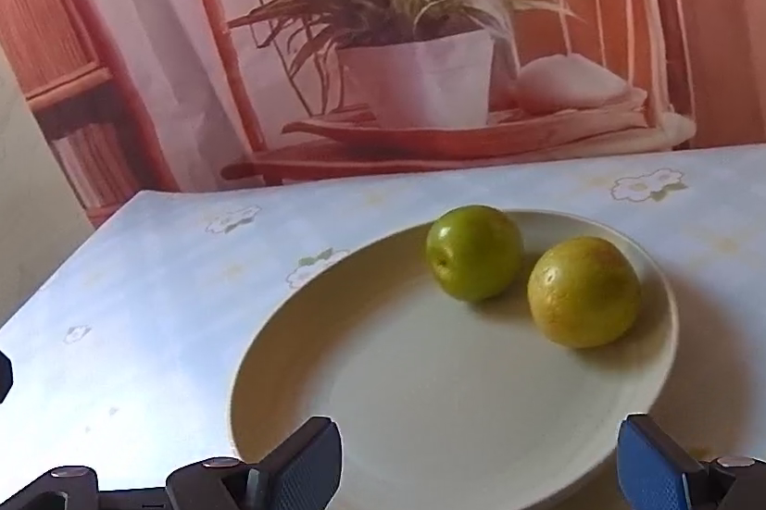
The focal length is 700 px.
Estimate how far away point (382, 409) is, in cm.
30.3
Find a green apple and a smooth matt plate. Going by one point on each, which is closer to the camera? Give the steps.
Green apple: at (472, 248), depth ≈ 33.5 cm
Smooth matt plate: at (467, 423), depth ≈ 28.7 cm
Comparison: 28.7 < 33.5
Closer: smooth matt plate
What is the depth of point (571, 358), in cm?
30.2
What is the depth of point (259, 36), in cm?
59.2
